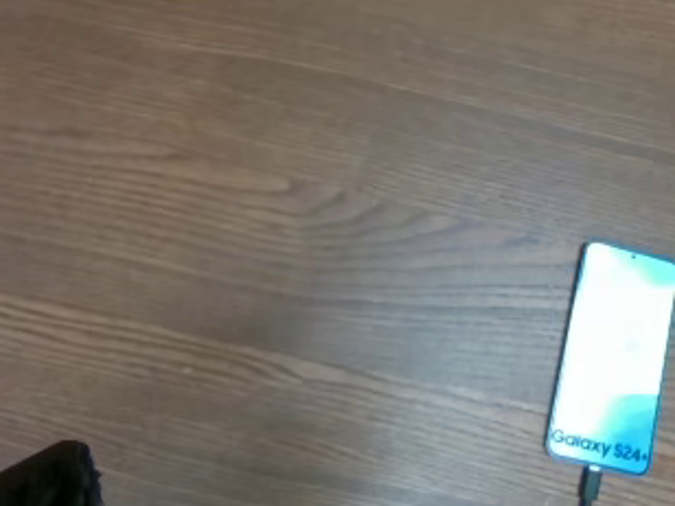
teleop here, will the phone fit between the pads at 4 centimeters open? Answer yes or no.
no
